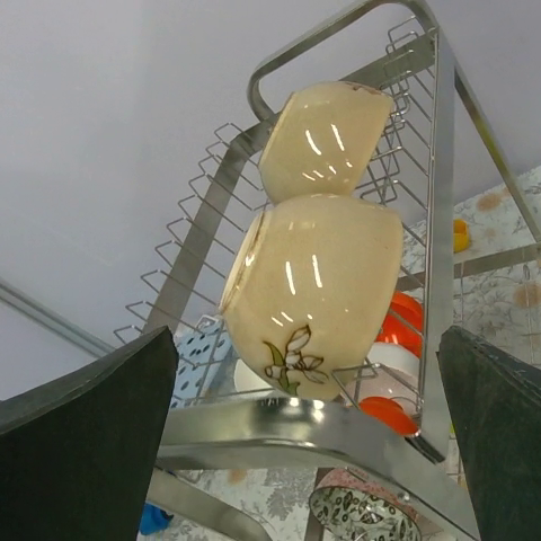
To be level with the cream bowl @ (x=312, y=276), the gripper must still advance 6 centimetres.
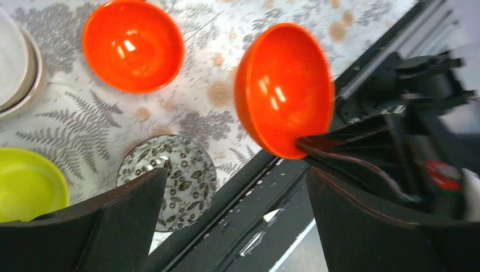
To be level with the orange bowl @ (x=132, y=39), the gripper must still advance 21 centimetres.
